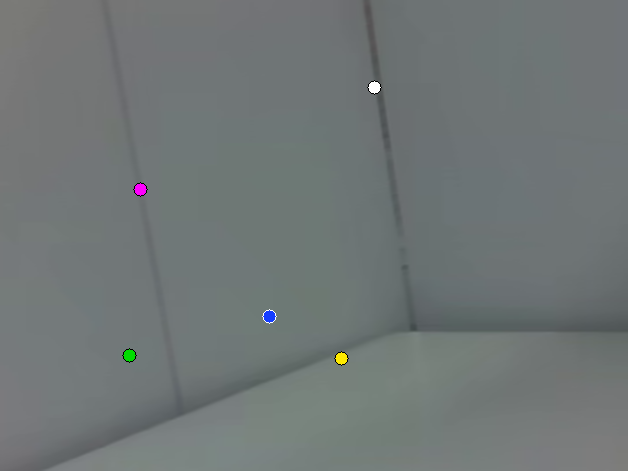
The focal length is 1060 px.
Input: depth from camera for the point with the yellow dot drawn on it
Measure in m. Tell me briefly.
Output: Roughly 1.27 m.
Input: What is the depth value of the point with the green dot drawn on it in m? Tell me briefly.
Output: It's 1.07 m away.
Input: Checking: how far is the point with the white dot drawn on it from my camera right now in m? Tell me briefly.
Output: It's roughly 1.34 m from the lens.
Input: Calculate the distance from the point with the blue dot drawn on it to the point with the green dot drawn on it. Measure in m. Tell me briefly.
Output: They're about 0.20 m apart.
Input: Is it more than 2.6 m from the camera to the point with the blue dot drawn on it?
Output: no
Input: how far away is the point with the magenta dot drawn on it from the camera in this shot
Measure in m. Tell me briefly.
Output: The depth is 1.08 m.
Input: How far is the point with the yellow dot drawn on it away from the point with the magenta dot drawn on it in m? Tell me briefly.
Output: I'd say 0.34 m.
